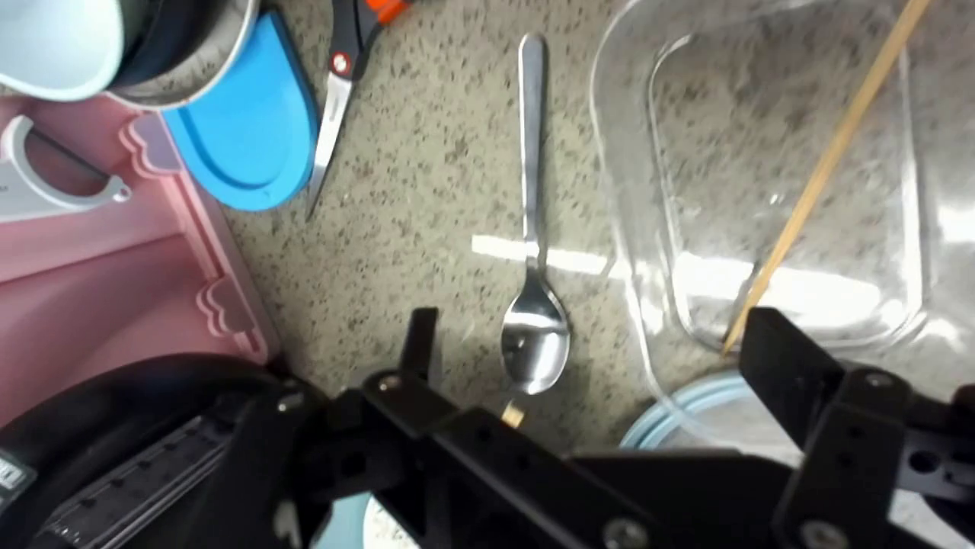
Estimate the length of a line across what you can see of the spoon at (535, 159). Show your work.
Real size ≈ 18.5 cm
Endpoints: (535, 34), (535, 393)
Size in the image = 393 - 34 = 359 px
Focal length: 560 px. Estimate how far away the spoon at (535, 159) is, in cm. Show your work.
Distance from the camera = focal length × real size / size in the image = 560 × 18.5 / 359 = 28.9 cm
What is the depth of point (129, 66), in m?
0.275
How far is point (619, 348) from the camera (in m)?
0.304
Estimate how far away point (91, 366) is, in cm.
30.6
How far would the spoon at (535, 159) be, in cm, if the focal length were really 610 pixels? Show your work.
Distance from the camera = focal length × real size / size in the image = 610 × 18.5 / 359 = 31.4 cm
